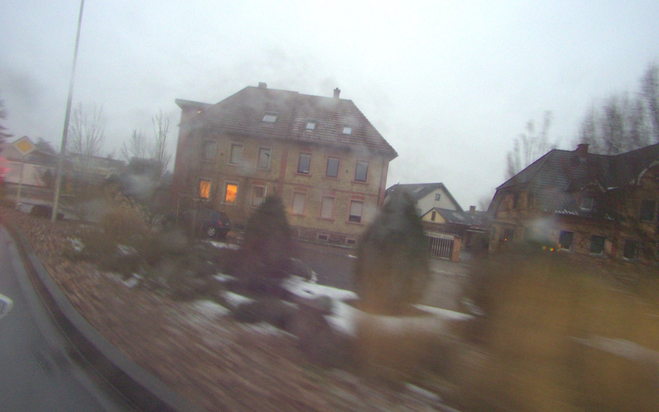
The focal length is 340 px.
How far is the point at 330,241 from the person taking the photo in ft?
79.0

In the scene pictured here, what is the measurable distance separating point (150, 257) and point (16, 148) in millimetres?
11220

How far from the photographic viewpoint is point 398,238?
6.62 m

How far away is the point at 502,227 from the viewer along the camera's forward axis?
37.3 ft

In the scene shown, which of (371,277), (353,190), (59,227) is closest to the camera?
(371,277)

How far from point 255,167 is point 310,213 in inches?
218

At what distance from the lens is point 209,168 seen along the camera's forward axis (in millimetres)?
12284

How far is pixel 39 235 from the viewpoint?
8.34 m

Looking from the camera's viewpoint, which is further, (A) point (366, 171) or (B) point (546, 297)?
(A) point (366, 171)

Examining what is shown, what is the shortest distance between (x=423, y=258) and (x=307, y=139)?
67.9ft

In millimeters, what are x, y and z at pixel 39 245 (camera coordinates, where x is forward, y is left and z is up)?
(7097, 6103, -619)

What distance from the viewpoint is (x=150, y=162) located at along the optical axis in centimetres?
1363

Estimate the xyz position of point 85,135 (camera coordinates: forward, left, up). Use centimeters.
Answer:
(1407, 1021, 320)

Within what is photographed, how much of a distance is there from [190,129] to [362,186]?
46.4 feet

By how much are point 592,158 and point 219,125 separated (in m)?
24.0

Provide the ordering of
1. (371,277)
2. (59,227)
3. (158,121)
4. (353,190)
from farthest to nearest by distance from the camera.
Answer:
1. (353,190)
2. (158,121)
3. (59,227)
4. (371,277)

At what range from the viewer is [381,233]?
22.2ft

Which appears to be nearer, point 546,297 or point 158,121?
point 546,297

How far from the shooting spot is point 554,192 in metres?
9.68

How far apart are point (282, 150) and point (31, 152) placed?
1537cm

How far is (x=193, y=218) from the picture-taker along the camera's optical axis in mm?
11751

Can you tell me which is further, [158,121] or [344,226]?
[344,226]

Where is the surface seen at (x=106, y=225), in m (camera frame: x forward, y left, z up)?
(9.84, 6.52, -0.27)
